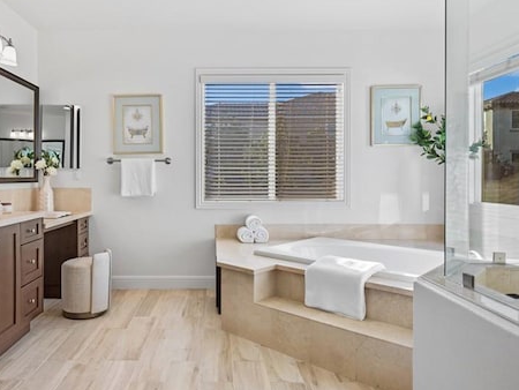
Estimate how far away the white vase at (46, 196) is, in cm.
349.6
